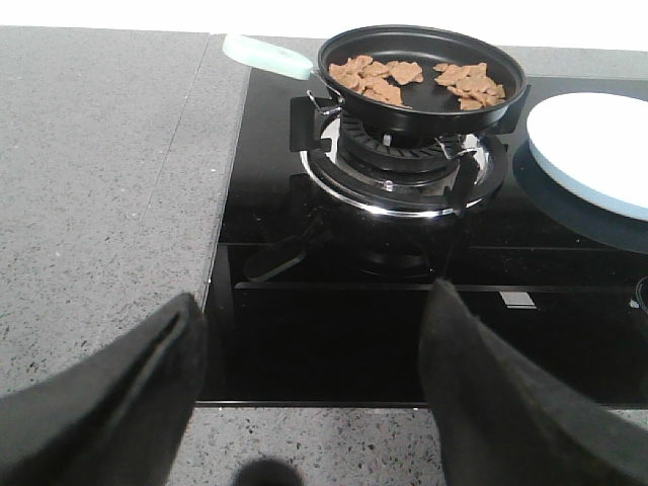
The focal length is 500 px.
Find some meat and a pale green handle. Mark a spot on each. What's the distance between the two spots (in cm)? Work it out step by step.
Meat: pixel (469, 83), depth ≈ 41.0 cm
Pale green handle: pixel (253, 53), depth ≈ 32.9 cm
Gap across the image ≈ 16.6 cm
Depth gap = 41.0 − 32.9 = 8.1 cm
Distance = √(gap across the image² + depth gap²) = √(16.6² + 8.1²) = 18.5 cm
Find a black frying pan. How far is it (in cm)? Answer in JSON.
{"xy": [435, 115], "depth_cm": 33.8}
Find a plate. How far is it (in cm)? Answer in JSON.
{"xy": [585, 136], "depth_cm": 48.1}
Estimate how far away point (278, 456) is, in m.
0.26
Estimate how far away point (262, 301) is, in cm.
32.5
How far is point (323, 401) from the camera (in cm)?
27.5
